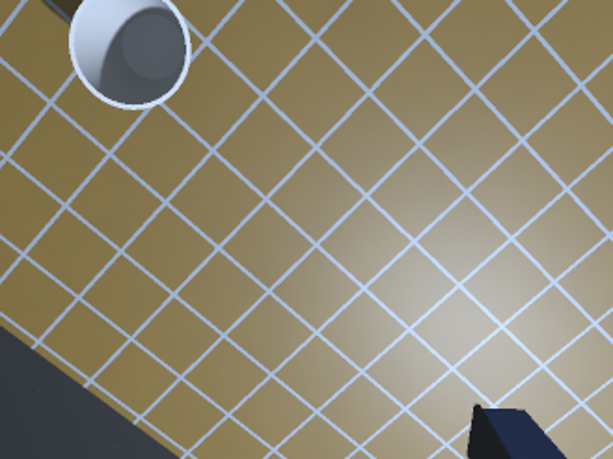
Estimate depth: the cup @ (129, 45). About 42.0 centimetres
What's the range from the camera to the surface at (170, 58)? About 42.6 centimetres
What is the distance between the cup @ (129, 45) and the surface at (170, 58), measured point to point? About 3.1 centimetres
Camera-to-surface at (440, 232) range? About 49.0 centimetres
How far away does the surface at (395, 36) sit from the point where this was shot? About 43.9 centimetres
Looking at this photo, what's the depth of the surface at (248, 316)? About 49.9 centimetres
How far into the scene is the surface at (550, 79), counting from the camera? About 45.9 centimetres
